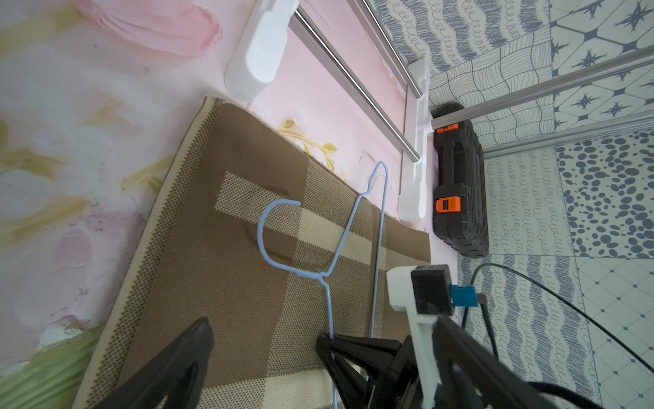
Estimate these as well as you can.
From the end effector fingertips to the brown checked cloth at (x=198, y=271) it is 12 cm.
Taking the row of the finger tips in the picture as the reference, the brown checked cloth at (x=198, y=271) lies above it.
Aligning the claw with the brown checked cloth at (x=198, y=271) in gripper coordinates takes 9 cm to the left and 3 cm down.
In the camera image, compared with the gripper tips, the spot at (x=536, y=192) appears higher.
